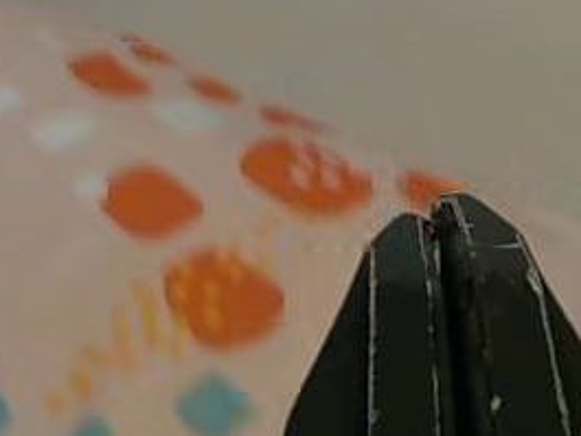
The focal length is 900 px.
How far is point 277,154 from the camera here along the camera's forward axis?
0.303m

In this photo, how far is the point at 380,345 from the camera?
80mm

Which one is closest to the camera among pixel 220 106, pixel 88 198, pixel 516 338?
pixel 516 338

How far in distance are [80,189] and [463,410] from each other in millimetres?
226

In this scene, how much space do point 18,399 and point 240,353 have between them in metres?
0.057

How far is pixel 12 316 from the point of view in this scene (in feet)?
0.839

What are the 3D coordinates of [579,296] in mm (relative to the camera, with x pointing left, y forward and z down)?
(-86, 263, 24)

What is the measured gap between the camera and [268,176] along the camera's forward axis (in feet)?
0.959

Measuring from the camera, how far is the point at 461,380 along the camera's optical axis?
0.079 metres

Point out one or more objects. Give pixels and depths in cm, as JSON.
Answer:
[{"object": "pillow", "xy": [1, 345], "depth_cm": 25.1}]

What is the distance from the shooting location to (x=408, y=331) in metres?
0.081

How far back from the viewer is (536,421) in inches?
2.77

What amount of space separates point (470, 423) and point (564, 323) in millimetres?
14

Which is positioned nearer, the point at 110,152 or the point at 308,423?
the point at 308,423

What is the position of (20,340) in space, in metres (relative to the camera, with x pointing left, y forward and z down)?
(0.072, 0.250, 0.032)

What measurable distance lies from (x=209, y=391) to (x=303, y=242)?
0.056 metres

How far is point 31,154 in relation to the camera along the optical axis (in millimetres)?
299

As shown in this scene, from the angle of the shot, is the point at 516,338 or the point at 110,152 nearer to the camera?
the point at 516,338
